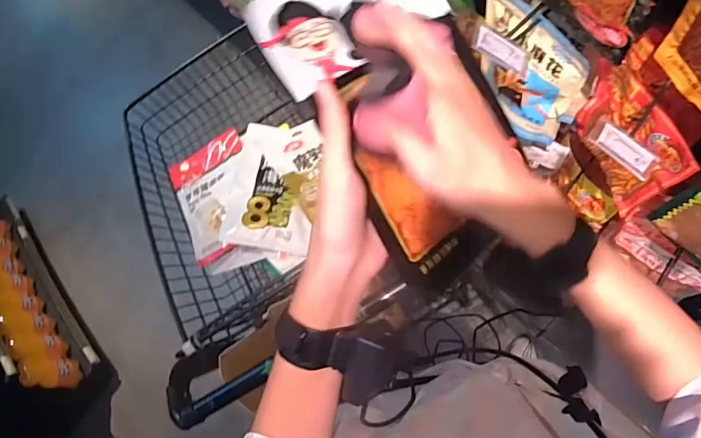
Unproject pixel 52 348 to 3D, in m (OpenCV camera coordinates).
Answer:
(-1.069, 0.450, 1.514)

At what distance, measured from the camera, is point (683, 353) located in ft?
1.065

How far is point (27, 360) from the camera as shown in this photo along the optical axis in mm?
1356

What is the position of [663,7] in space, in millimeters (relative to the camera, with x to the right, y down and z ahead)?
(363, -254, 472)

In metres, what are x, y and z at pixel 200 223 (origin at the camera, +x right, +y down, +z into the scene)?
(-0.300, 0.010, 0.973)

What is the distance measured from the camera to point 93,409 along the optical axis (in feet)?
5.370

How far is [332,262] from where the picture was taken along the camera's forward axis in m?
0.348

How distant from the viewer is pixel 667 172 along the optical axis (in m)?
0.561

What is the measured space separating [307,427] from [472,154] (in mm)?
251

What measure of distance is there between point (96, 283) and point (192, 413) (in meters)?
1.508

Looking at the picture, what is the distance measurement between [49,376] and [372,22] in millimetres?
1634

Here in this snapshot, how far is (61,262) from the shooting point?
193.3 centimetres

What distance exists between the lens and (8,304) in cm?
148.6

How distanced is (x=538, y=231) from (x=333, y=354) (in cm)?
17.6

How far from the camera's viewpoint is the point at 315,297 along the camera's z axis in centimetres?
35.7

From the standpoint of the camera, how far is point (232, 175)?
3.166ft
